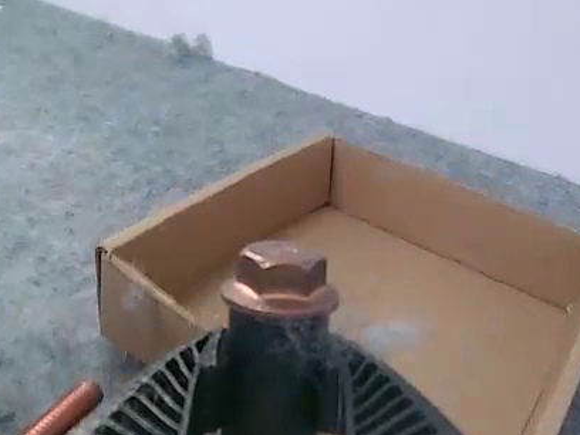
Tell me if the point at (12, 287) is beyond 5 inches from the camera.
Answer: Yes
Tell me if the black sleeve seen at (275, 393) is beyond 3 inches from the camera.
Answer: Yes
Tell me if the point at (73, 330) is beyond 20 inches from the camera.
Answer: No
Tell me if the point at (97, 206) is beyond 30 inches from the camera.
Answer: No
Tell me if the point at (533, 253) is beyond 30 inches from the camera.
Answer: No
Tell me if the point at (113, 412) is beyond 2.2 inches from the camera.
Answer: Yes
